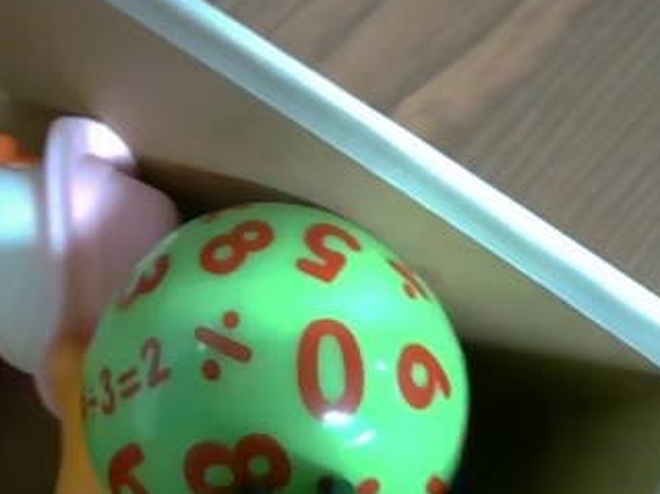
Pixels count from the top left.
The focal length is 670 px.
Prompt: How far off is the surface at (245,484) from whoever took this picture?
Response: 8.6 cm.

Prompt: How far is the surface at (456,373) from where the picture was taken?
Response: 10.1 cm.

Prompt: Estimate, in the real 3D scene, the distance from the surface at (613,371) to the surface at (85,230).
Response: 9.3 cm.

